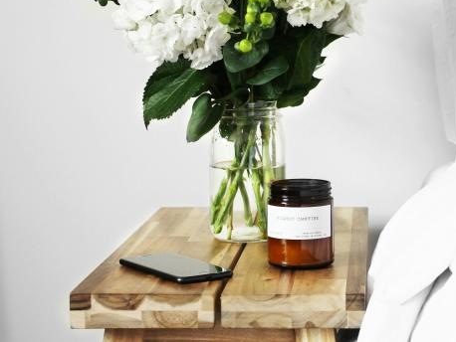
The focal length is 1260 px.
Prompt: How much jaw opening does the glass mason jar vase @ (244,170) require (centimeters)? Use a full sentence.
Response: The glass mason jar vase @ (244,170) is approximately 9.1 cm in width.

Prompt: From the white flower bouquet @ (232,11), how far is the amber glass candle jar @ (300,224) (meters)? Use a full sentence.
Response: Taking depth into account, the white flower bouquet @ (232,11) and the amber glass candle jar @ (300,224) are 0.254 m apart.

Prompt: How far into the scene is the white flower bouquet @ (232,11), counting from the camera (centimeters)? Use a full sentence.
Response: The distance between the lens and the white flower bouquet @ (232,11) is 143.4 cm.

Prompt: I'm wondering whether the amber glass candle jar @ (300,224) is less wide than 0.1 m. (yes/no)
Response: yes

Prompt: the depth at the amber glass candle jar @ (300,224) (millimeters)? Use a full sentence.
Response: In camera coordinates, the amber glass candle jar @ (300,224) has a depth of 1420 mm.

